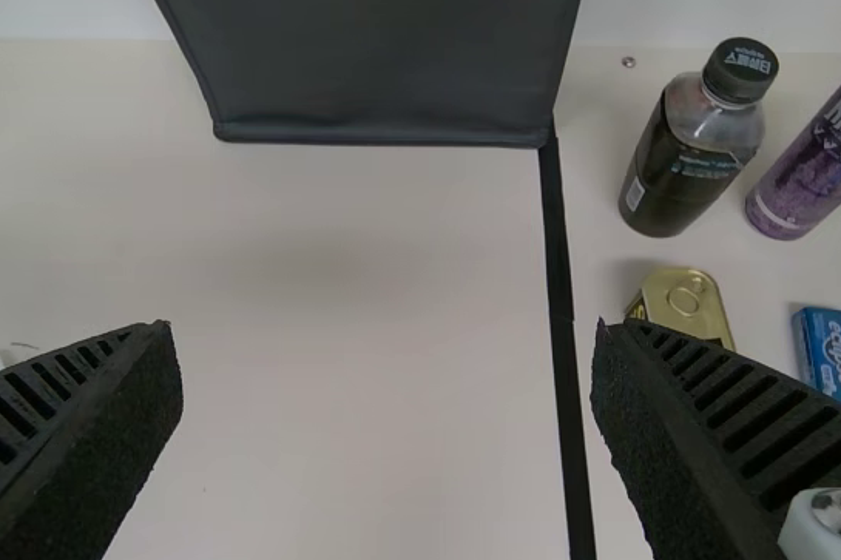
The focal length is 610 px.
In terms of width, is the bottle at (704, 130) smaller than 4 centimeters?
no

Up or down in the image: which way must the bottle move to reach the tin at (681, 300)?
down

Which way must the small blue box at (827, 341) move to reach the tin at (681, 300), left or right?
left

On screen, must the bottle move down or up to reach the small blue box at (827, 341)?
down

